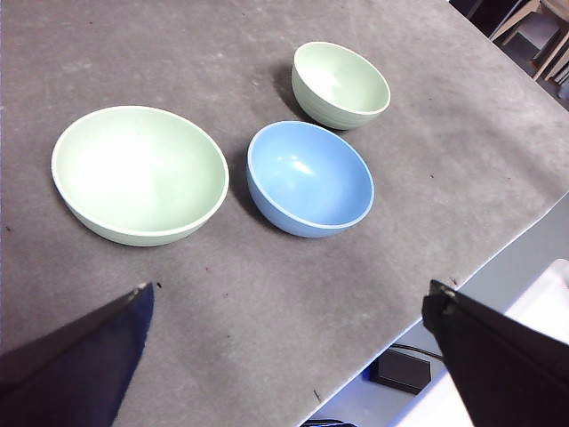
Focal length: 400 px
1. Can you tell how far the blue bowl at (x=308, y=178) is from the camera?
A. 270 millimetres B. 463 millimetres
B
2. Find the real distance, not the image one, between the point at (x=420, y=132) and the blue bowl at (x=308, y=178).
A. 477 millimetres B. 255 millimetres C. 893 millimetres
B
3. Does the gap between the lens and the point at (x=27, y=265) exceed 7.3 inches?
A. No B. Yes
B
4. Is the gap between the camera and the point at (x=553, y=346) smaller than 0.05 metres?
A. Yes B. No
B
